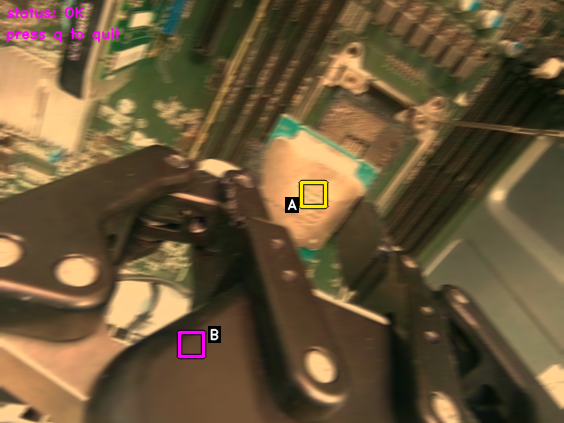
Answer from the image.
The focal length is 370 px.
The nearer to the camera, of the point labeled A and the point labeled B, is the point labeled B.
